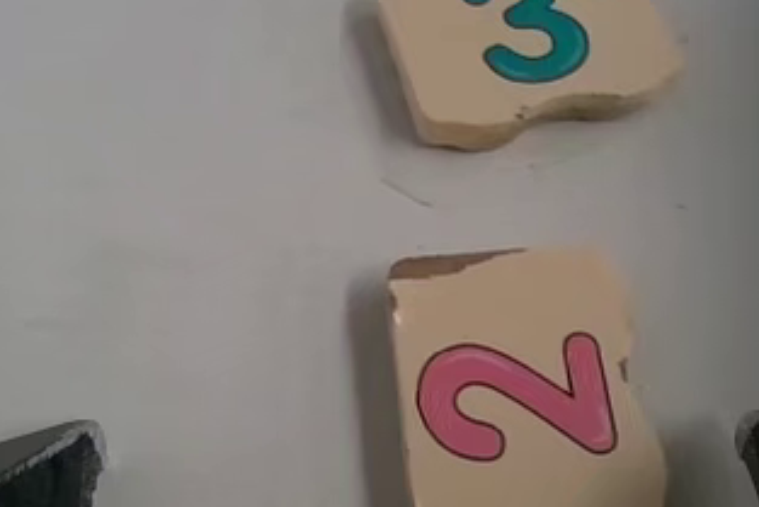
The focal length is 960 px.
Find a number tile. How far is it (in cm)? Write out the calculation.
Pixel: (532, 447)
Edges: (402, 417), (631, 392)
Span in the image = √((631 − 402)² + (417 − 392)²) = 230 px
True span ≈ 2.5 cm
Distance from the camera = focal length × true span / span in the image = 960 × 2.5 / 230 = 10.4 cm
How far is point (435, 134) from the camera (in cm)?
11.7
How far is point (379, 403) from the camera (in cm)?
10.4
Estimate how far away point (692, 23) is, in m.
0.129
